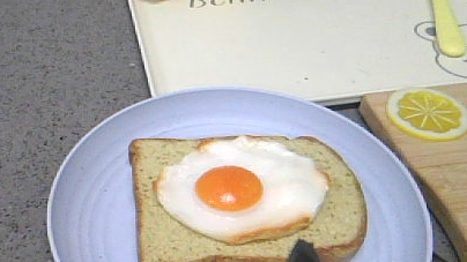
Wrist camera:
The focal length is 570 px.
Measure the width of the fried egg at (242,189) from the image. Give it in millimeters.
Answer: That'd be about 90 mm.
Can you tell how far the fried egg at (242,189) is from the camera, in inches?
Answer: Looks like 13.4 in.
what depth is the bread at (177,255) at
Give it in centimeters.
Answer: About 32.2 cm.
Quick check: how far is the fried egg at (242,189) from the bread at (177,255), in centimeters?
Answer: Approximately 5.7 cm.
